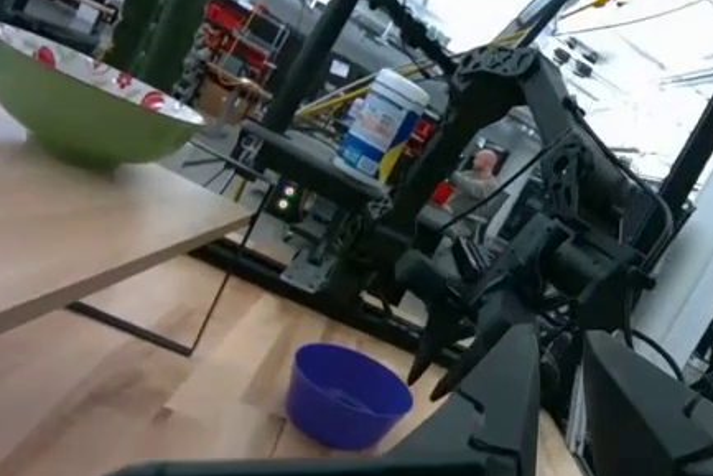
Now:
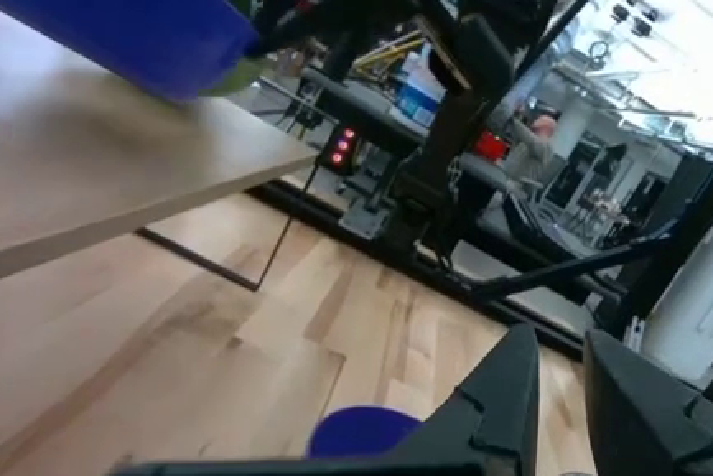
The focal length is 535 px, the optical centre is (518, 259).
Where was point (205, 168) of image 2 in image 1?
[126, 241]
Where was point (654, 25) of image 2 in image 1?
[594, 67]
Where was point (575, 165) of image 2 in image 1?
[525, 202]
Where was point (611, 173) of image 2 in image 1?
hidden
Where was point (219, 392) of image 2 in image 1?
hidden
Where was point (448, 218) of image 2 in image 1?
[394, 267]
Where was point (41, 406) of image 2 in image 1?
out of view
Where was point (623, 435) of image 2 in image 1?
on the gripper
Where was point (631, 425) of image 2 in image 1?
on the gripper
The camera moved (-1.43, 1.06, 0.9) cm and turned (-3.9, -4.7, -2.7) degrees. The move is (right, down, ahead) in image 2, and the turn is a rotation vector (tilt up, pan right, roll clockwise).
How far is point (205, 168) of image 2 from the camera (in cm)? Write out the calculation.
In image 1: (126, 241)
Lens distortion: small
Without the rotation = (126, 241) rotated by (3.9, 4.7, 2.7) degrees = (190, 190)
Disparity in y = 190 - 168 = 22 px
Pixels from centre = 190 - 259 = -69 px
Depth = (focal length * move down - pixels from centre * move ahead) / disparity = (535 * 1.06 - (-69) * 0.9) / 22 = (567.1 - (-62.1)) / 22 = 629.2 / 22 = 28.6 cm
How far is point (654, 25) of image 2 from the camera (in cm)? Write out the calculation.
In image 1: (594, 67)
Lens distortion: small
Without the rotation = (594, 67) rotated by (3.9, 4.7, 2.7) degrees = (652, 26)
Disparity in x = 652 - 654 = -2 px, too small to triangulate
Depth ≈ 482.7 cm
